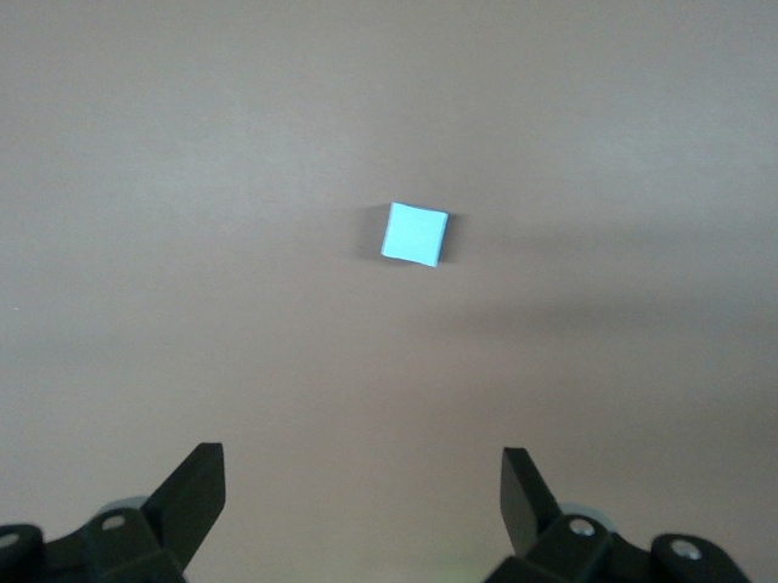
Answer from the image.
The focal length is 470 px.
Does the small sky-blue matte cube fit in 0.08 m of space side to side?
yes
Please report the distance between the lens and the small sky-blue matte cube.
0.510 m
